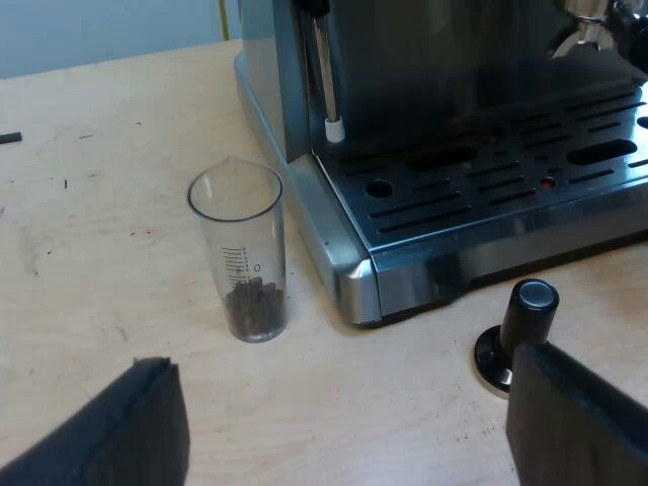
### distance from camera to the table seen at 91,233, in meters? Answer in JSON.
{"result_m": 0.480}

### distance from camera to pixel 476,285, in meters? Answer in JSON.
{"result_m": 0.431}

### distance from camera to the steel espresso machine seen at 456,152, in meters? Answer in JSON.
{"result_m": 0.450}

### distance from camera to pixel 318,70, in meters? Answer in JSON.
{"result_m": 0.402}

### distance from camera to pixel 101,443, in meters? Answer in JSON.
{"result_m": 0.084}

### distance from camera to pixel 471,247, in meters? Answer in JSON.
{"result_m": 0.386}

